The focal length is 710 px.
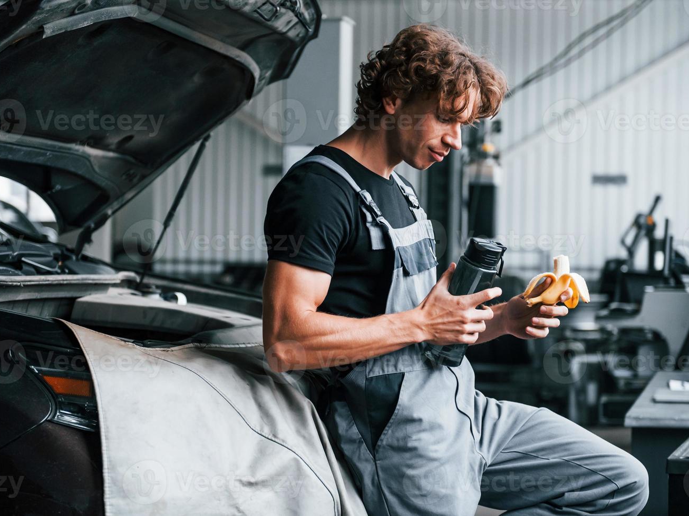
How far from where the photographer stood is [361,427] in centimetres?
138

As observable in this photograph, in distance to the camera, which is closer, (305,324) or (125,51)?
(305,324)

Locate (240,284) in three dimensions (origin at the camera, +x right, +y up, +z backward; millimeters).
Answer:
(-1356, -346, -9225)

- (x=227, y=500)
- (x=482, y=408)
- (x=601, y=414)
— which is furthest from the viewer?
(x=601, y=414)

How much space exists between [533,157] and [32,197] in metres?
6.42

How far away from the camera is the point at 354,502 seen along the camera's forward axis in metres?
1.36

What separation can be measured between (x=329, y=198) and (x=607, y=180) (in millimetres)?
8728

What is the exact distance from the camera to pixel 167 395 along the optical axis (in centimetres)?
125

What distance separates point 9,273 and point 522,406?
1.34 metres

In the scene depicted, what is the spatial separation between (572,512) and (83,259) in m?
1.76

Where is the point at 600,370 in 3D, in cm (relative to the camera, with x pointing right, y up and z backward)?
(182, -80, -510)

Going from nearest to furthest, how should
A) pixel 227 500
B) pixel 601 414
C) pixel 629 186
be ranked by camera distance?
1. pixel 227 500
2. pixel 601 414
3. pixel 629 186

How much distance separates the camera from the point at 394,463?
135 centimetres

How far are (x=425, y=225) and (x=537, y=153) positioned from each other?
8.40 m

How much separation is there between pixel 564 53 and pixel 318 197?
8.99 metres

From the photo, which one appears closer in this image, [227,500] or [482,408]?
[227,500]

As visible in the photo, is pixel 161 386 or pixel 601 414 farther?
pixel 601 414

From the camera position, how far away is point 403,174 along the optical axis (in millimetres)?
9118

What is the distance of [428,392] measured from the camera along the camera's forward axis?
4.56ft

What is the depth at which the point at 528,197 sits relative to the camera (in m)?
9.55

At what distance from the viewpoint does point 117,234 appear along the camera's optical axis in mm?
10451

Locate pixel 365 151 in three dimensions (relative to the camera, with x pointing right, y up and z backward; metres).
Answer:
(0.04, 0.22, -1.47)

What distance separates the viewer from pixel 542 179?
31.2ft
